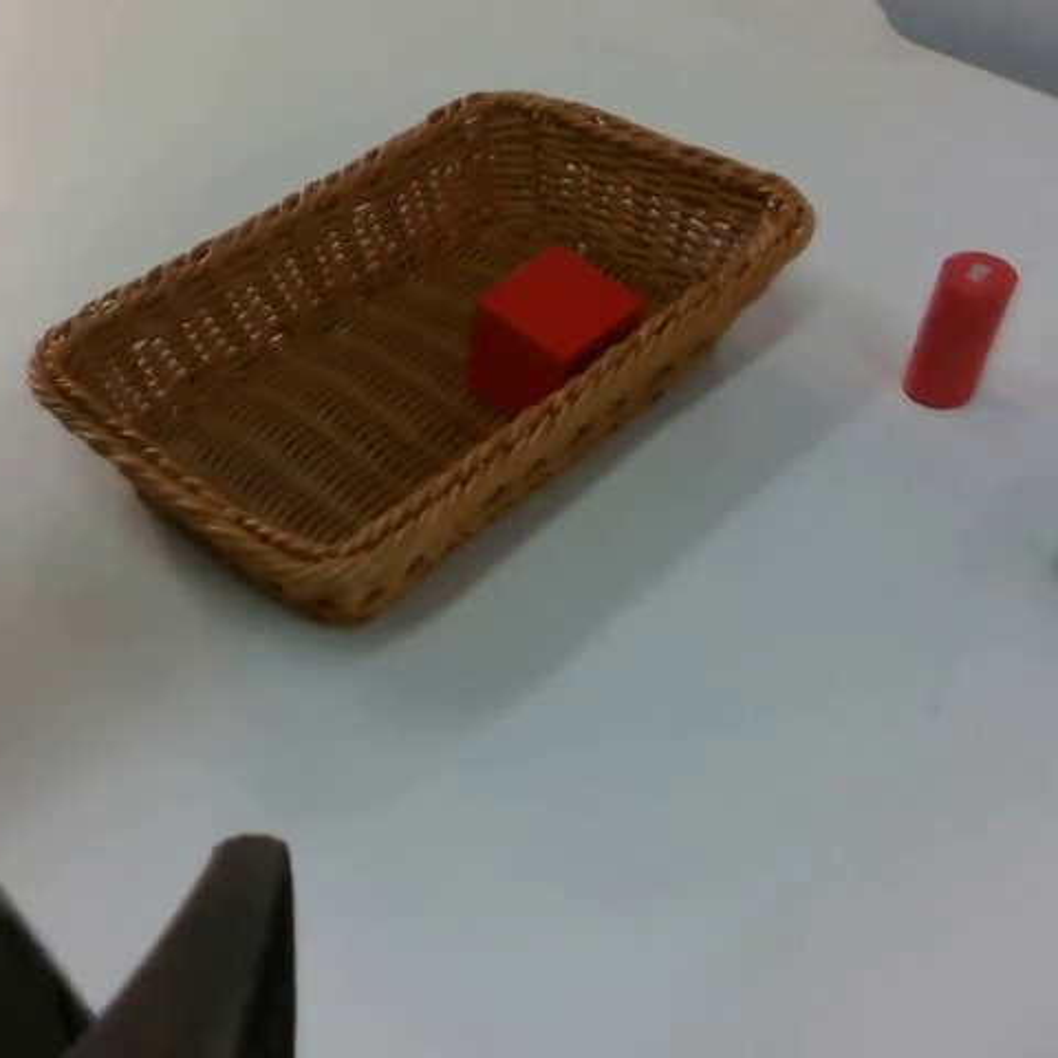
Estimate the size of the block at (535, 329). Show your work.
True span ≈ 6.8 cm
Endpoints: (468, 381), (605, 276)
Span in the image = √((605 - 468)² + (381 - 276)²) = 173 px
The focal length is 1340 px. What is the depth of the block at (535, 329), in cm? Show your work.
Depth = focal length · true span / span in the image = 1340 · 6.8 / 173 = 52.7 cm
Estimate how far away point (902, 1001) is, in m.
0.39
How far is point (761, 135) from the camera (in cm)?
71.2
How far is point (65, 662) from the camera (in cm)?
49.5
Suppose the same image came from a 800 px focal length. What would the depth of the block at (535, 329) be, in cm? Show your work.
Depth = focal length · true span / span in the image = 800 · 6.8 / 173 = 31.4 cm
